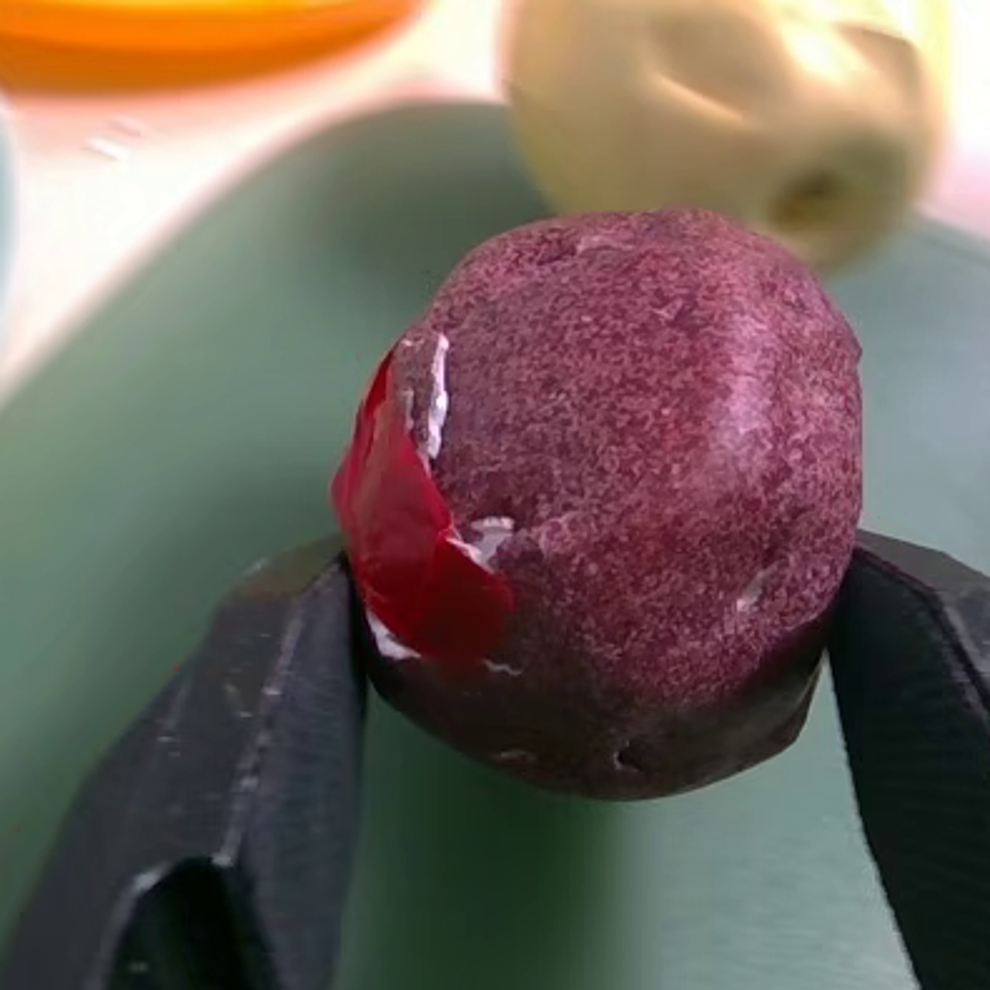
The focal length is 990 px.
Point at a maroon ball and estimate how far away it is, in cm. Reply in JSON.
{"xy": [627, 384], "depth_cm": 8.6}
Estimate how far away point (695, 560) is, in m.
0.08
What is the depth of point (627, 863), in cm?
10.8
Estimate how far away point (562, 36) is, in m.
0.15
